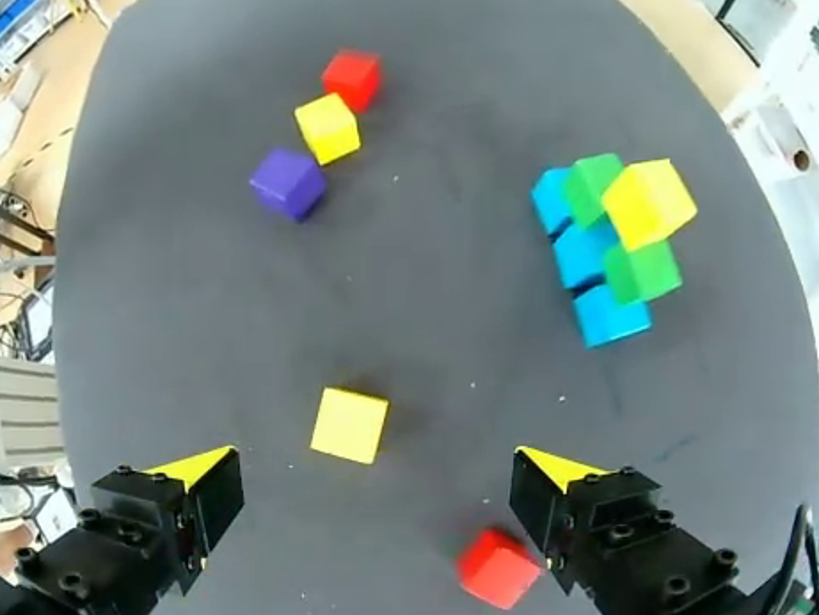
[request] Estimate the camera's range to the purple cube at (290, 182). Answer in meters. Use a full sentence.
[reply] In this image, the depth of the purple cube at (290, 182) is roughly 0.196 meters.
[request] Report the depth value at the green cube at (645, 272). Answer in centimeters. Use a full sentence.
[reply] The distance from the camera to the green cube at (645, 272) is 14.8 centimeters.
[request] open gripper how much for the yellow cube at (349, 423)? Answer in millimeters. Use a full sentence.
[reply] To grasp the yellow cube at (349, 423), the gripper must open about 29 millimeters.
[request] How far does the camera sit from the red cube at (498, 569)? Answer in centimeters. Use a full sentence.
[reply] Seen from the camera, the red cube at (498, 569) lies at a depth of 14.8 centimeters.
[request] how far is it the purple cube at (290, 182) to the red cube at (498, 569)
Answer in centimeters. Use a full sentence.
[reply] Between the purple cube at (290, 182) and the red cube at (498, 569), the distance is 23.1 centimeters.
